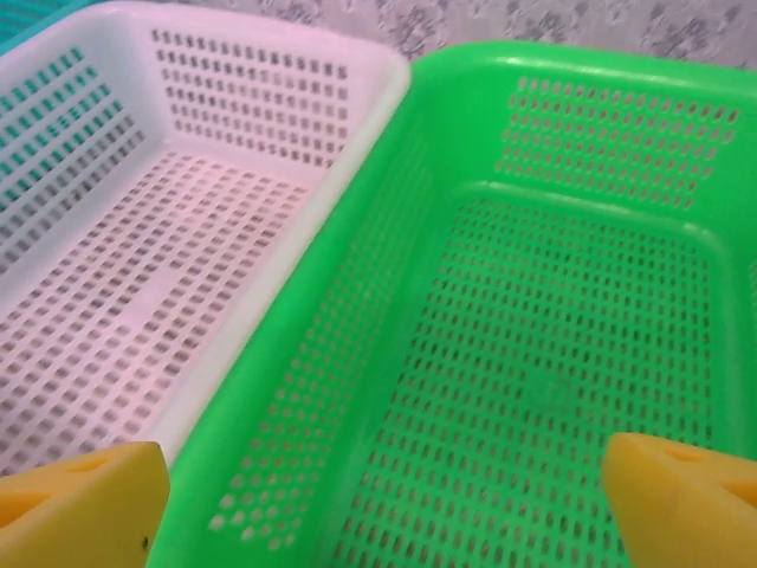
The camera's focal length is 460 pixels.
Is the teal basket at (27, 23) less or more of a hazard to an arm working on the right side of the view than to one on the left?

Less.

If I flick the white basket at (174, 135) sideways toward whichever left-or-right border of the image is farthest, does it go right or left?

Right.

